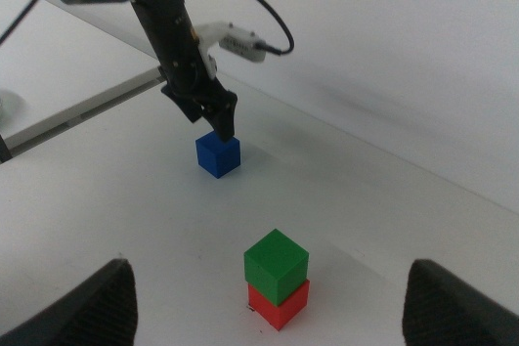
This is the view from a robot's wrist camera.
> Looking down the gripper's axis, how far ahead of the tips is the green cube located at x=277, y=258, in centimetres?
about 30.1 cm
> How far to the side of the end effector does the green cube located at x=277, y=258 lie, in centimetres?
2.5 cm right
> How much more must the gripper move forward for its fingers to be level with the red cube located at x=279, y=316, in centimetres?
about 30.6 cm
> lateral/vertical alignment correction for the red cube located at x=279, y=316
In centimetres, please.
3.0 cm right; 23.9 cm down
